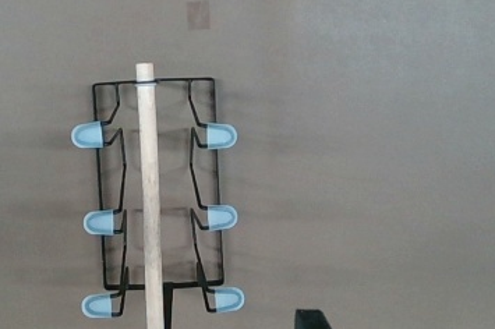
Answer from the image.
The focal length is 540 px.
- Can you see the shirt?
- No.
